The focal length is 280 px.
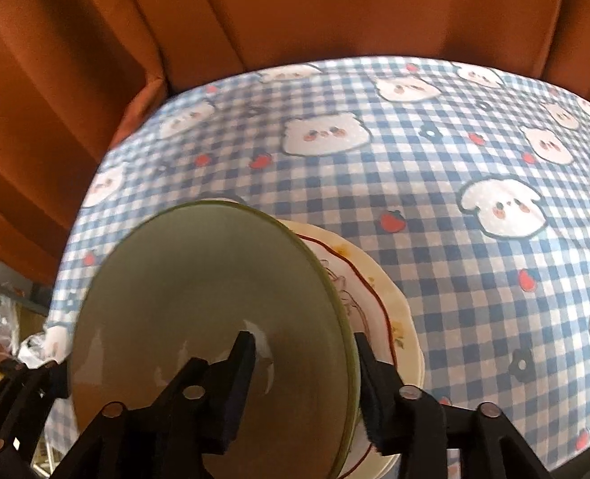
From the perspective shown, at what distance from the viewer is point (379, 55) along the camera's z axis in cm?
39.2

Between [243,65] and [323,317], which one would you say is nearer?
[323,317]

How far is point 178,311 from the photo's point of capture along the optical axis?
0.384ft

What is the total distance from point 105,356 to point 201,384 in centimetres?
7.2

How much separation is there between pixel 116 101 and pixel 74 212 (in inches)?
13.00

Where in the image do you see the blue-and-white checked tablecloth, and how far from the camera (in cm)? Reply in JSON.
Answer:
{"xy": [459, 165], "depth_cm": 25.4}

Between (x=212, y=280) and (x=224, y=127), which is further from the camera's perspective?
(x=224, y=127)

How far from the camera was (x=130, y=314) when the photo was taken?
0.111 m

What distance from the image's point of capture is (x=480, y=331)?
0.172 m

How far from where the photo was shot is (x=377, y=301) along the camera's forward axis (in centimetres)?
14.9

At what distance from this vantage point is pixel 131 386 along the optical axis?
4.09 inches

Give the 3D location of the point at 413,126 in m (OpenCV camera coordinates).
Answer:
(0.141, -0.141, 0.293)

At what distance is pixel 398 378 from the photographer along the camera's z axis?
0.074 meters

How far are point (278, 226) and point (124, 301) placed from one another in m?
0.086

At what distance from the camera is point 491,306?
17.9cm

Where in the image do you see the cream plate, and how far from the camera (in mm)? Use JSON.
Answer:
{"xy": [388, 322], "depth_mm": 142}

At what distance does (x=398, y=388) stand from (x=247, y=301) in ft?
0.219

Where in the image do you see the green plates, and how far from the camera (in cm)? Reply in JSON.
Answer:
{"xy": [195, 349], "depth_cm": 11.6}

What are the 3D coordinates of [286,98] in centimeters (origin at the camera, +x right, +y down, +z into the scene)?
(-1.2, -20.3, 35.9)

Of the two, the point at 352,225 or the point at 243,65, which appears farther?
the point at 243,65
